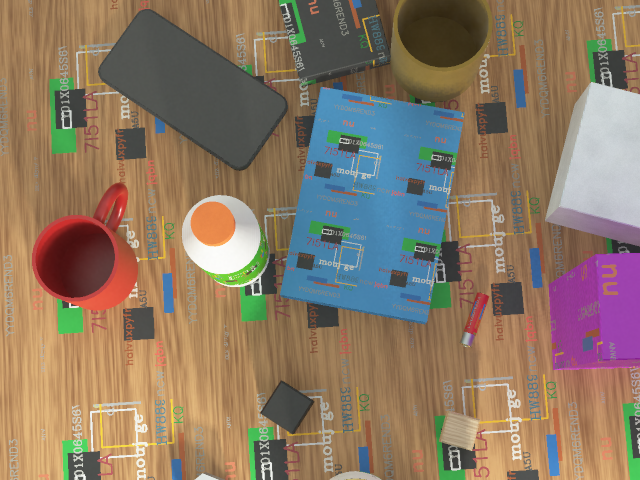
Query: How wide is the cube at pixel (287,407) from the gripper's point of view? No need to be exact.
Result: Approx. 3 centimetres.
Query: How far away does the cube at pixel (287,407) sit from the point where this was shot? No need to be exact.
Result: Approx. 95 centimetres.
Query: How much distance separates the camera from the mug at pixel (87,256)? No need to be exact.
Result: Approx. 100 centimetres.
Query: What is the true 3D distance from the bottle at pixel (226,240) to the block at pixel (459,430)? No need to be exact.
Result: Approx. 25 centimetres.
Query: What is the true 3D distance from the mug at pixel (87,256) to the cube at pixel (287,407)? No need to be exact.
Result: Approx. 21 centimetres.
